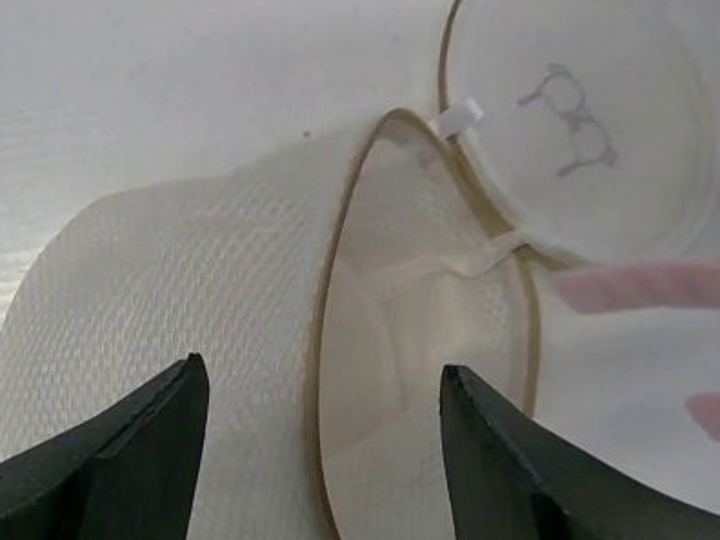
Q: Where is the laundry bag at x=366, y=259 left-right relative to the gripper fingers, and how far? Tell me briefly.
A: Best guess: 1.1 centimeters to the right.
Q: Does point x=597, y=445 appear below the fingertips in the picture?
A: Yes.
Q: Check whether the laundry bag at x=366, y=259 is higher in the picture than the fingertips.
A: Yes.
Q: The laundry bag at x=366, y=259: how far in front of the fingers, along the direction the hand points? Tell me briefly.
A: 13.0 centimeters forward.
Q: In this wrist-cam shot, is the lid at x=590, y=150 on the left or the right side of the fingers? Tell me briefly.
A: Hmm, right.
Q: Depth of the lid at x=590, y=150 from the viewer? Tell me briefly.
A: 34.5 centimeters or so.
